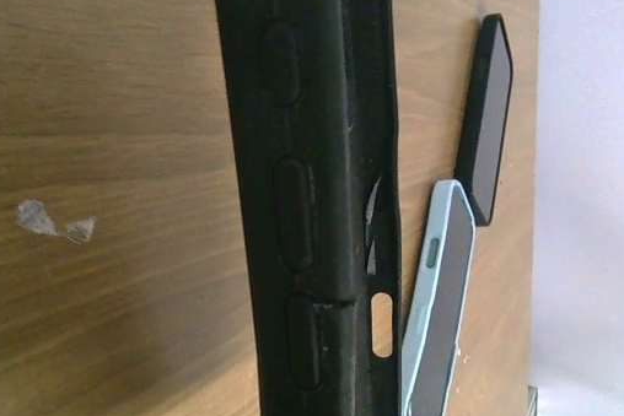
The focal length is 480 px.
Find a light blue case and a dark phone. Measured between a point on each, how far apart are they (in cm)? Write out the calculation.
Light blue case: pixel (435, 238), depth ≈ 28.1 cm
Dark phone: pixel (479, 155), depth ≈ 33.8 cm
Gap across the image ≈ 7.9 cm
Depth gap = 33.8 − 28.1 = 5.7 cm
Total distance = √(gap across the image² + depth gap²) = √(7.9² + 5.7²) = 9.7 cm
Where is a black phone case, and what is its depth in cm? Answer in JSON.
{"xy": [493, 23], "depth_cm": 35.2}
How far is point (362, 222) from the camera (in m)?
0.116
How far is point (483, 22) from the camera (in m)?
0.355
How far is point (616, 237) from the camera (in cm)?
64.3
